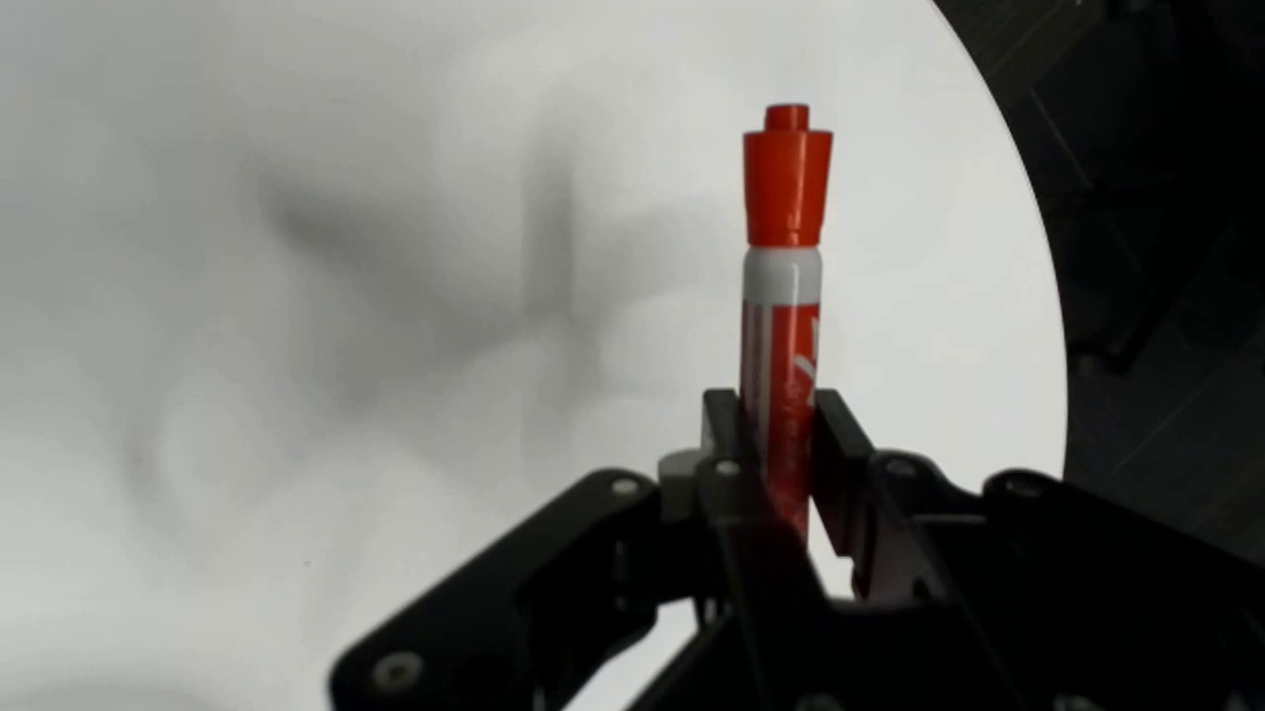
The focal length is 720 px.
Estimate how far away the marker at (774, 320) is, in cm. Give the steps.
True size ≈ 1.6 cm
Opposite edges: (742, 318), (818, 323)
Size in the image = √((818 − 742)² + (323 − 318)²) = 76 px
Distance = focal length × true size / size in the image = 720 × 1.6 / 76 = 15.2 cm
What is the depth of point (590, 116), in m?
0.247
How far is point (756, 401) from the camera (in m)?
0.152
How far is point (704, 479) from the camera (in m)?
0.125
